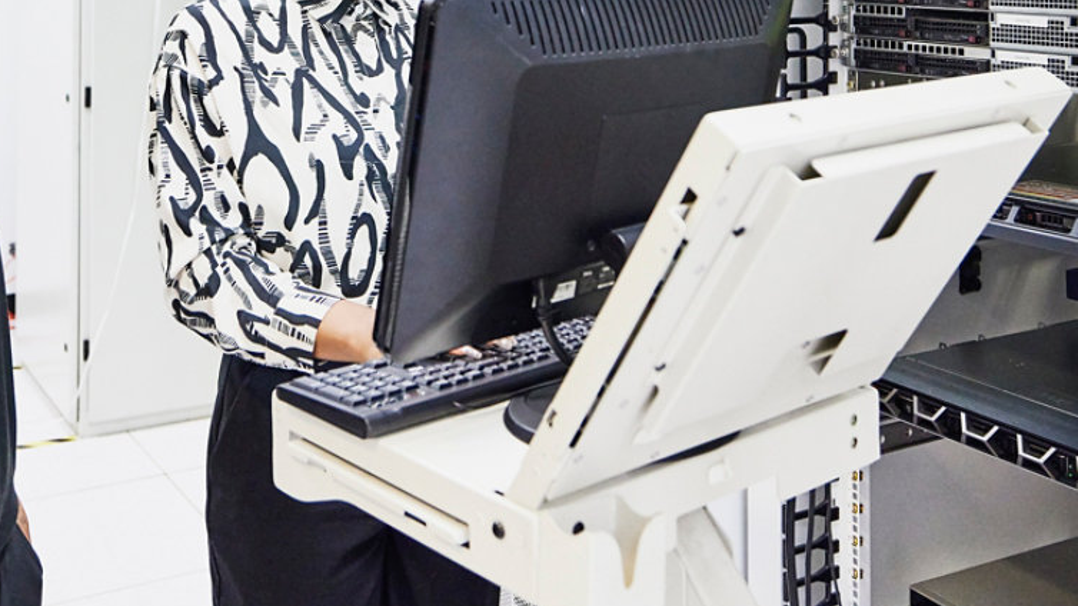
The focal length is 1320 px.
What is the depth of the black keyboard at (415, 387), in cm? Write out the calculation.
Endpoints: (276, 395), (589, 332)
Physical size: about 24.7 cm
Size in the image = sqrt((589 - 276)^2 + (395 - 332)^2) = 319 px
Distance = focal length * physical size / size in the image = 1320 * 24.7 / 319 = 102.2 cm
